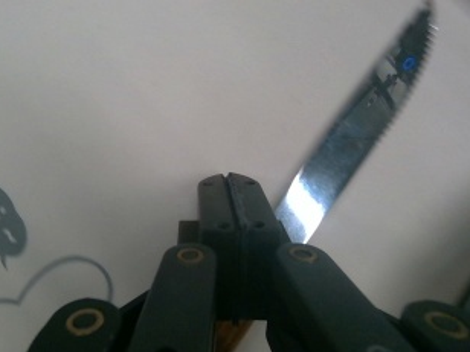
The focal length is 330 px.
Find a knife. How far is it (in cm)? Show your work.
Location: (360, 121)
Edge pixels: (345, 108), (381, 133)
Span in the image = √((381 - 345)² + (133 - 108)²) = 44 px
Actual span ≈ 1.5 cm
Depth = focal length × actual span / span in the image = 330 × 1.5 / 44 = 11.2 cm
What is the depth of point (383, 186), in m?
0.11
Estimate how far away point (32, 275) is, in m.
0.12
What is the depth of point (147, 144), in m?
0.12
